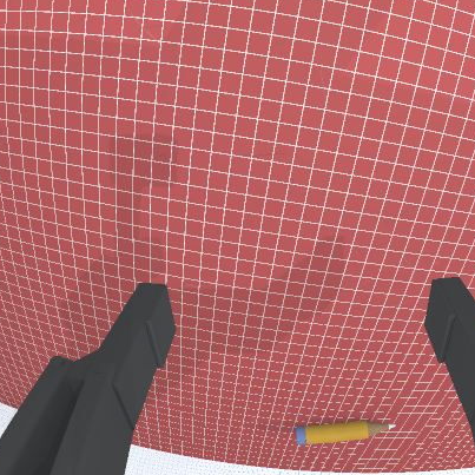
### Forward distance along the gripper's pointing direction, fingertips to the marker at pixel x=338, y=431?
0.105 m

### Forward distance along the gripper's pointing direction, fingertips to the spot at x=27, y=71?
0.098 m

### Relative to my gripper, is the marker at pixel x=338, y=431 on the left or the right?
right

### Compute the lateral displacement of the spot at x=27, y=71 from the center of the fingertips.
left 0.163 m

